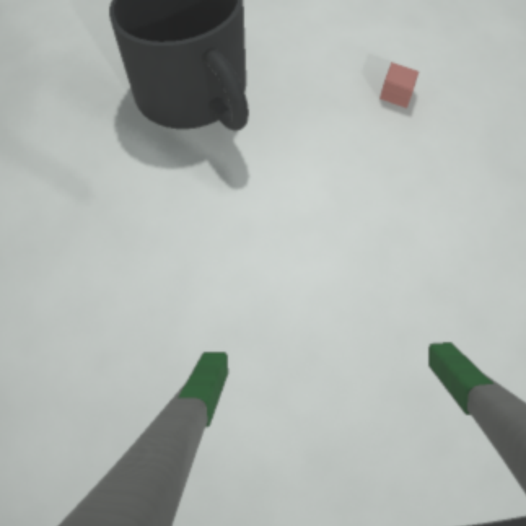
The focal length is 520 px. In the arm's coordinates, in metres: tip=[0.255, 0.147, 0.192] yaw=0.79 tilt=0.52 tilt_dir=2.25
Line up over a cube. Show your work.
Cube: at (399, 85)
Where the gripper would land: (303, 402)
Error right in the picture ≈ 0.069 m
Error up in the picture ≈ 0.194 m
Picture right, in the arm's axes = (cos(yaw), sin(yaw)) = (cos(0.79), sin(0.79)) = (0.704, 0.710)
Picture up, in the arm's axes = (-sin(yaw), cos(yaw)) = (-0.710, 0.704)
Move = error right × picture right + error up × picture up = 0.069 × (0.704, 0.710) + 0.194 × (-0.710, 0.704) = (-0.089, 0.186) m
Target = tip + move = (0.255, 0.147) + (-0.089, 0.186) = (0.166, 0.333) m
Length of the move = √((-0.089)² + 0.186²) = 0.206 m
Lined up before moving (within 0.02 m)? 0.206 ≥ 0.02, so no
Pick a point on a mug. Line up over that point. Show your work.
Mug: at (183, 67)
Where the gripper would land: (303, 402)
Error right in the picture ≈ -0.065 m
Error up in the picture ≈ 0.172 m
Picture right, in the arm's axes = (cos(yaw), sin(yaw)) = (cos(0.79), sin(0.79)) = (0.704, 0.710)
Picture up, in the arm's axes = (-sin(yaw), cos(yaw)) = (-0.710, 0.704)
Move = error right × picture right + error up × picture up = -0.065 × (0.704, 0.710) + 0.172 × (-0.710, 0.704) = (-0.168, 0.075) m
Target = tip + move = (0.255, 0.147) + (-0.168, 0.075) = (0.087, 0.222) m
Length of the move = √((-0.168)² + 0.075²) = 0.184 m
Lined up before moving (within 0.02 m)? 0.184 ≥ 0.02, so no
